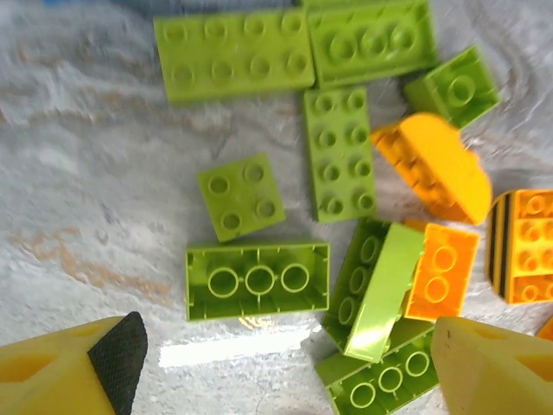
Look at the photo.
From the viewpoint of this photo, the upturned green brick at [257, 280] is 156 millimeters away.
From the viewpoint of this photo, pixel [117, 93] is 150 millimeters away.
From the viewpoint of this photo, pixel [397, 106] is 179 millimeters away.
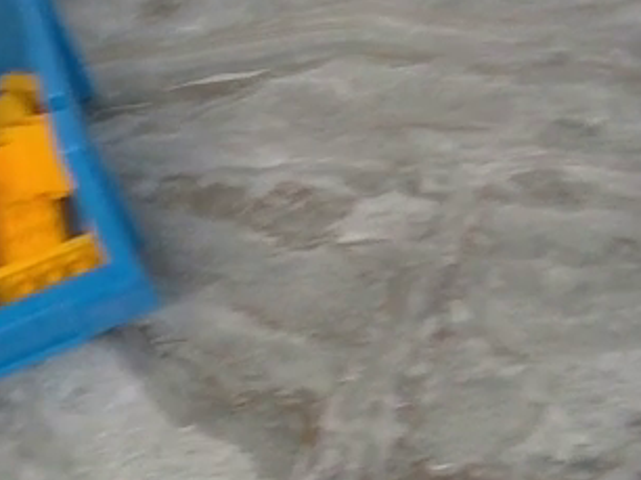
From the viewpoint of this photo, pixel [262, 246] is 451 millimeters away.
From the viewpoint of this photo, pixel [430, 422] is 378 millimeters away.
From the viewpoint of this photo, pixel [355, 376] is 397 millimeters away.
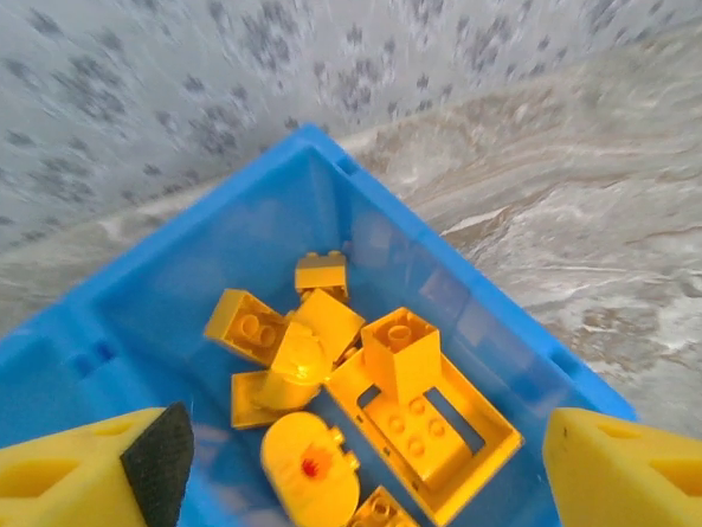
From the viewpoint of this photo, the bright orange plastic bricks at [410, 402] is 268 millimeters away.
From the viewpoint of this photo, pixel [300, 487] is 241 millimeters away.
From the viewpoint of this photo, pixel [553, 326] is 308 millimeters away.
